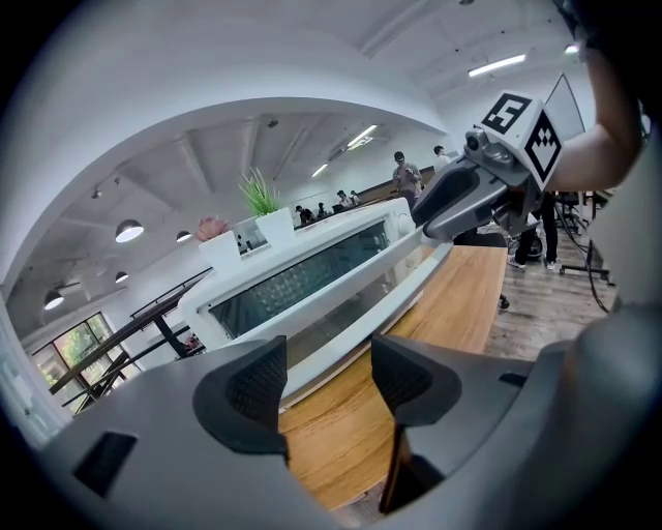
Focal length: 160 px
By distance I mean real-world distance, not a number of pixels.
The distance separating point (407,137) and point (273,296) is roughly five hundred sixty-two centimetres.
In this image, the depth of point (432,317) is roughly thirty-two centimetres.
The distance from the camera to point (302,144) is three hundred eighty-two centimetres.
The camera sees point (273,296) at a depth of forty-three centimetres.
Point (286,133) appears at a camera distance of three hundred thirteen centimetres.
Seen from the camera, of point (407,137) and point (199,264) the further one is point (199,264).
